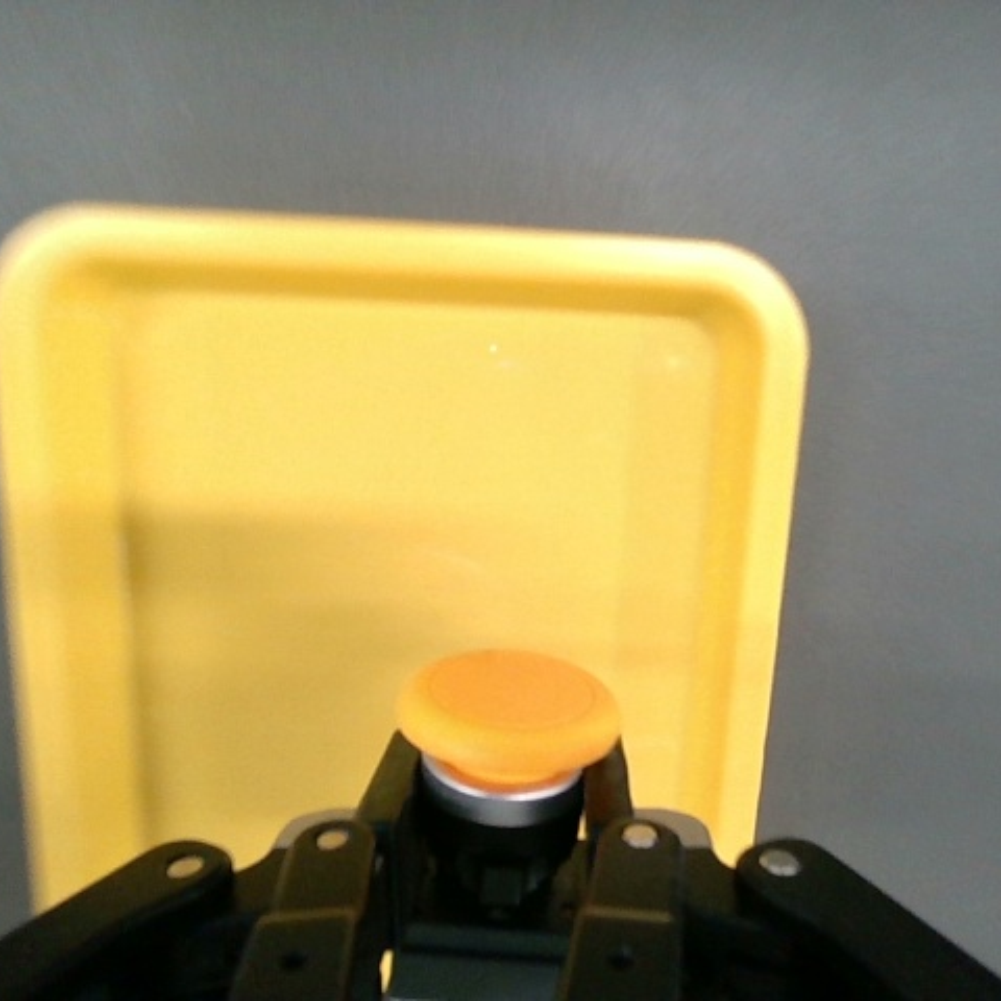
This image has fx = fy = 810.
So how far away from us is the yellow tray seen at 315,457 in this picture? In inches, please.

11.6 inches

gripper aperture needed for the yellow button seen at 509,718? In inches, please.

1.5 inches

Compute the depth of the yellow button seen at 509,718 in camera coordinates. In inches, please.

5.2 inches

